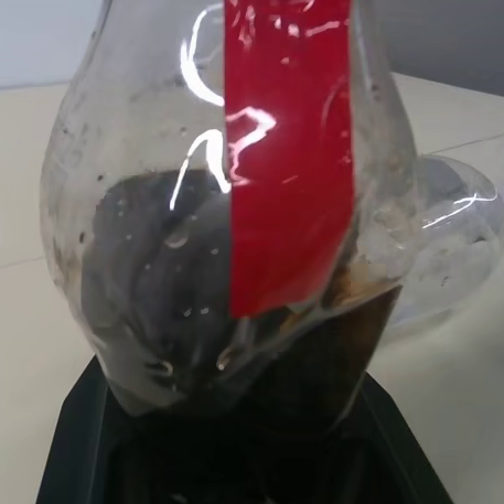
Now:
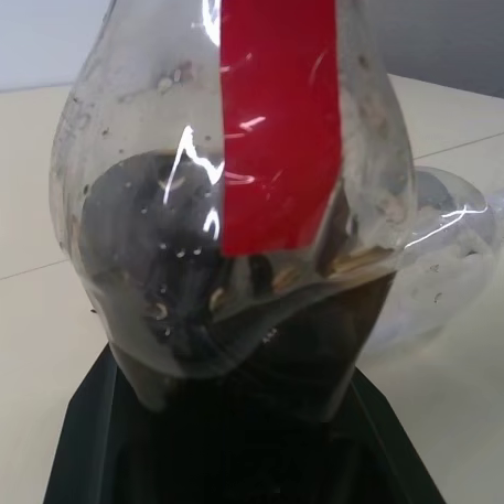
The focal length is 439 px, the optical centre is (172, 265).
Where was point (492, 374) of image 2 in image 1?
[499, 357]
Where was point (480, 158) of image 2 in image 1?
[488, 154]
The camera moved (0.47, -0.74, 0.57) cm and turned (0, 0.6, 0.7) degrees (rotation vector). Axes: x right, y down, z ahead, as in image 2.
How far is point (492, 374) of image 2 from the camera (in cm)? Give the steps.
Match in image 1: (499, 357)
Lens distortion: too large to triangulate
Depth by eye ≈ 16.7 cm
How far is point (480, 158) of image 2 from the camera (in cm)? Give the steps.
Match in image 1: (488, 154)
Lens distortion: too large to triangulate
Depth by eye ≈ 36.1 cm
